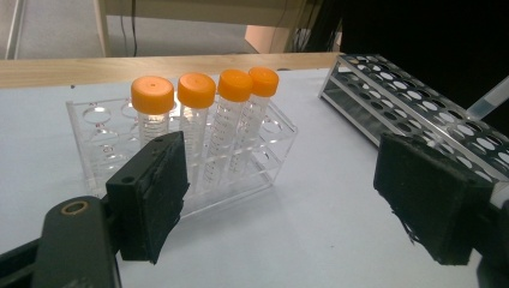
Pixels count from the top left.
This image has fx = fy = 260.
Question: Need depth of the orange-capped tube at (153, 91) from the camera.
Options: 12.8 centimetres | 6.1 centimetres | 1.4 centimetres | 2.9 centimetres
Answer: 12.8 centimetres

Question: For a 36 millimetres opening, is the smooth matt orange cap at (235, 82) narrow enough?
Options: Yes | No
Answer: Yes

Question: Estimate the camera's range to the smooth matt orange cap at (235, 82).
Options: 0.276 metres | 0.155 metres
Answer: 0.155 metres

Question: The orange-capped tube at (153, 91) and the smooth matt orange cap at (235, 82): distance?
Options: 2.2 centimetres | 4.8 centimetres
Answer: 4.8 centimetres

